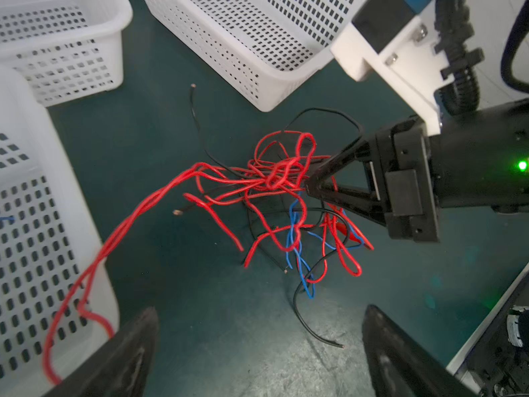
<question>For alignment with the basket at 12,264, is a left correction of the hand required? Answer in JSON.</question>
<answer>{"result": true}</answer>
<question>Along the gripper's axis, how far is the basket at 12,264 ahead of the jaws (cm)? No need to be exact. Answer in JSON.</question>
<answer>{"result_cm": 11}</answer>
